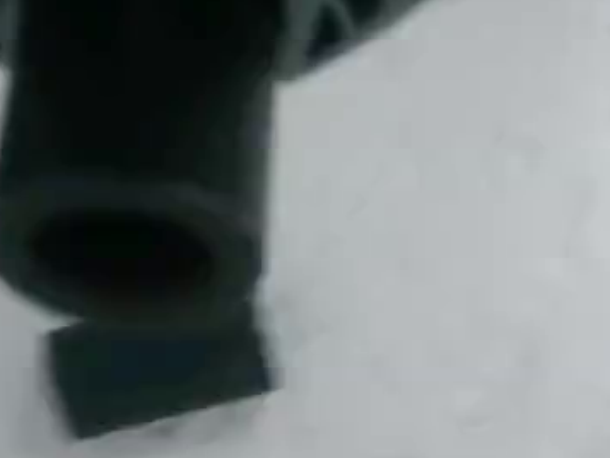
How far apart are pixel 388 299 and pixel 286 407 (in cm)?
5.0

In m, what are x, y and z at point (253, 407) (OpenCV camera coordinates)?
(-0.017, 0.060, 0.267)

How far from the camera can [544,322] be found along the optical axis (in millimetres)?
254

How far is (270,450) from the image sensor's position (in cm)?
26.7

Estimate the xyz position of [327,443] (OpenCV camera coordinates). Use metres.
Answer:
(0.008, 0.072, 0.264)

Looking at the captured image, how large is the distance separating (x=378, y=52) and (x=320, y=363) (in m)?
0.106

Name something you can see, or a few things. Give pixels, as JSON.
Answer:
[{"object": "black sleeve", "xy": [134, 135]}]

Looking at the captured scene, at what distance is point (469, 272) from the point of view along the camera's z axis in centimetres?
25.6

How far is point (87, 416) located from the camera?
243mm

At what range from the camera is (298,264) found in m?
0.262

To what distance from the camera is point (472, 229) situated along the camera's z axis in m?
0.255

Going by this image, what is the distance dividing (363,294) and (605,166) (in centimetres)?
8.9

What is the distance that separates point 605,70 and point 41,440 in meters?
0.228

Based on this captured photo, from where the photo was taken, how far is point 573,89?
248mm

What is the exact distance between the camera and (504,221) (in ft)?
0.831
